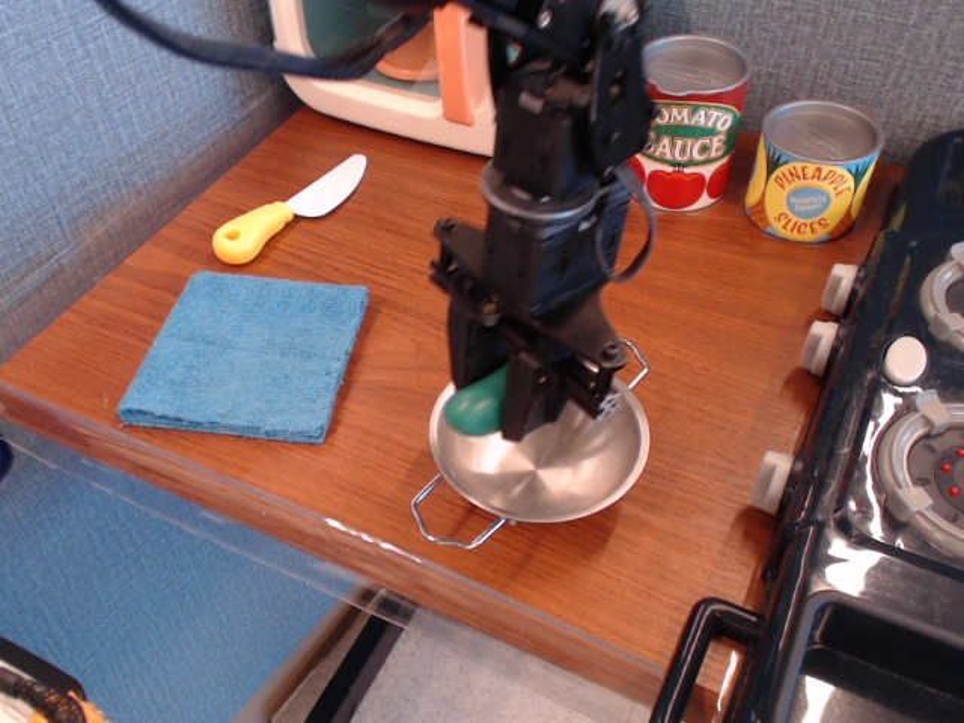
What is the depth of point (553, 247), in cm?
31.7
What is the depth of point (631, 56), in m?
0.274
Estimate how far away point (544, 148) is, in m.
0.291
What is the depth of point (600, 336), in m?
0.324
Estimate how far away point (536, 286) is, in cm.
32.5
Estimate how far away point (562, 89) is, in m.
0.289
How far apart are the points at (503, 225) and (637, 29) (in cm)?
8.1
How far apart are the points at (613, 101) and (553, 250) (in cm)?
5.8
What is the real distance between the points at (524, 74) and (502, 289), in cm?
7.9
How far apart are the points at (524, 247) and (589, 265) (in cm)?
3.4
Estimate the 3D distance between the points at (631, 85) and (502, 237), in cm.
7.0
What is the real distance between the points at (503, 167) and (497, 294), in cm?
5.0
